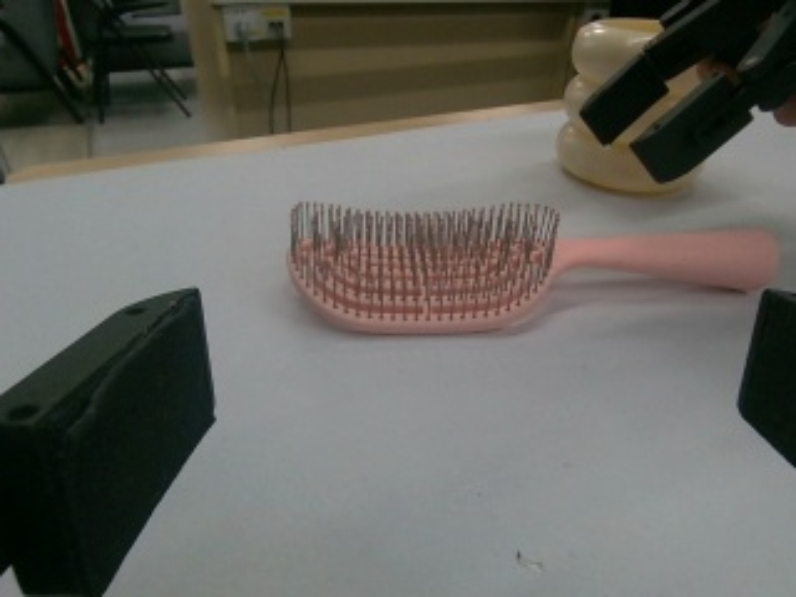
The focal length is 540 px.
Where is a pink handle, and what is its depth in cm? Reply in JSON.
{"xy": [722, 257], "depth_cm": 25.1}
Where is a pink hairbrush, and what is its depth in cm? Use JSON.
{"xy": [446, 272], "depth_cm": 24.7}
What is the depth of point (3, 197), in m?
0.334
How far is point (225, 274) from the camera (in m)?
0.266
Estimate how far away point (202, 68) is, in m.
1.765
